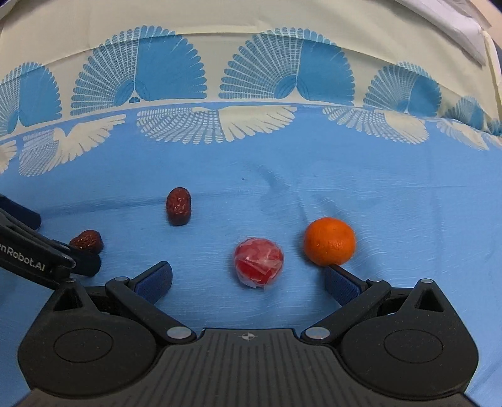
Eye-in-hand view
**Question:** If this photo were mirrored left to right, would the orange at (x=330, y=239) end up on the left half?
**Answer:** yes

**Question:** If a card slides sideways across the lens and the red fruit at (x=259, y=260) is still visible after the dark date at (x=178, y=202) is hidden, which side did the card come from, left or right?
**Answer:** left

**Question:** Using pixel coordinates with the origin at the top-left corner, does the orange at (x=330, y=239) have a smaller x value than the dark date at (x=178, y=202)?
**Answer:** no

